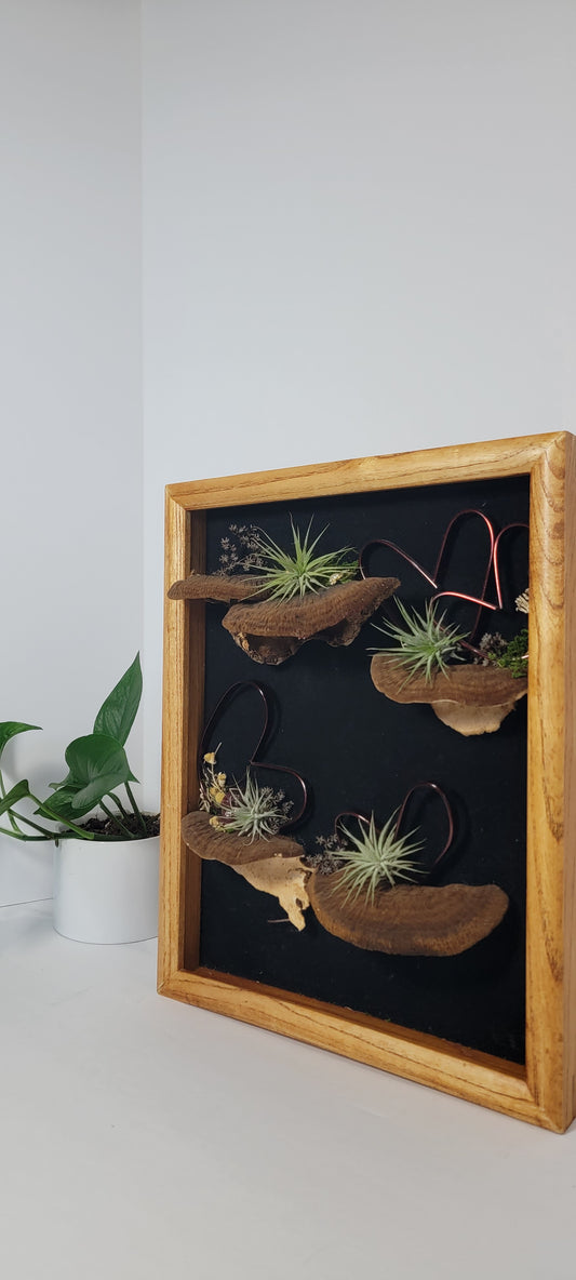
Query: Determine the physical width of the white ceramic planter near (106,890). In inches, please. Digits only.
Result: 3.8
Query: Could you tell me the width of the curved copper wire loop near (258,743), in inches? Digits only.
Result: 2.9
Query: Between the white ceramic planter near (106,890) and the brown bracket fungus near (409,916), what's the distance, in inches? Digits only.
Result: 14.5
